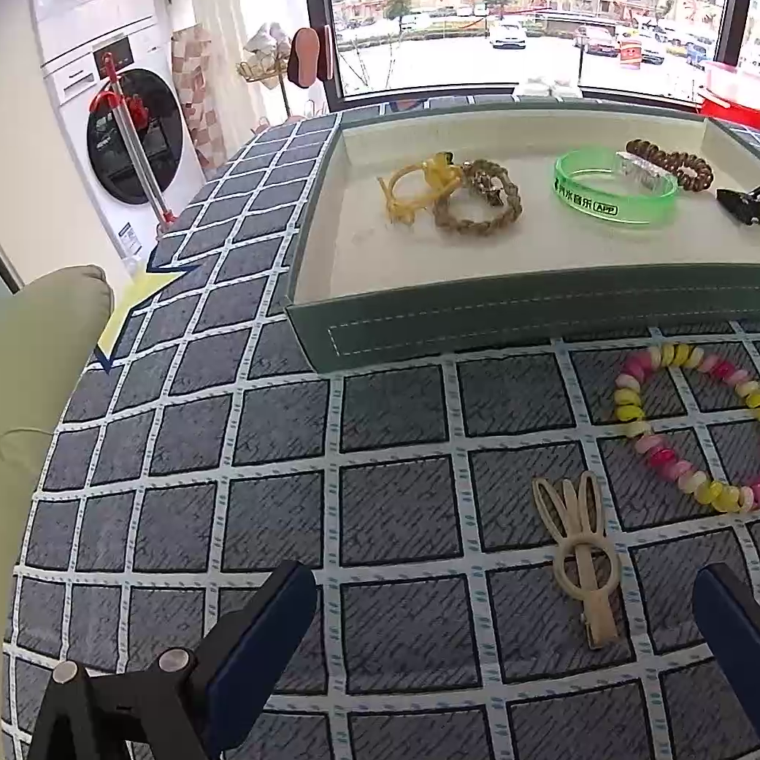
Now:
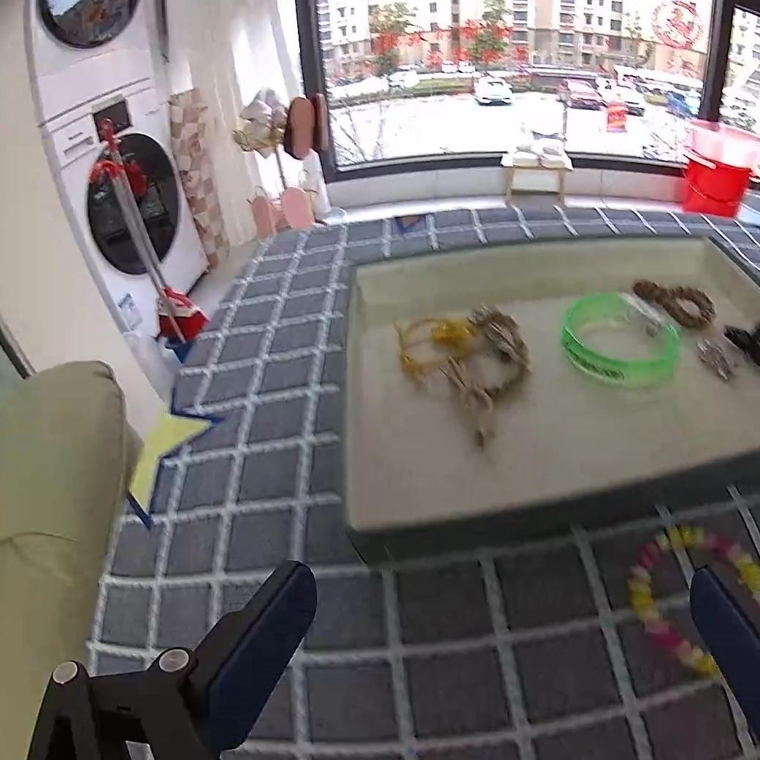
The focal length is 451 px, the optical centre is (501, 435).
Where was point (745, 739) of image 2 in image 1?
out of view
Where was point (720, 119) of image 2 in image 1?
[739, 66]
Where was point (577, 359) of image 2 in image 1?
[569, 196]
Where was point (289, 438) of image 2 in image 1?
[258, 272]
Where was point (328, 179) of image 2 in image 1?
[333, 107]
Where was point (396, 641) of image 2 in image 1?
[333, 448]
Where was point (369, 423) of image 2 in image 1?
[340, 251]
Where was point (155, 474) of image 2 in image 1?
[122, 323]
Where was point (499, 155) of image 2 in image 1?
[511, 86]
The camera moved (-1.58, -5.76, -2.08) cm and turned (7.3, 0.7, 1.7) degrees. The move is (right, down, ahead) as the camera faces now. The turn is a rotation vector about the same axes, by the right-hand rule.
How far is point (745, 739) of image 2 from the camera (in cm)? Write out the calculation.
Same point in image 1: out of view, so can't triangulate
Estimated depth ≈ 13.0 cm
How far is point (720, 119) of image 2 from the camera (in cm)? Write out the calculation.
Same point in image 1: (739, 66)
Lens distortion: too large to triangulate
Estimated depth ≈ 153.0 cm
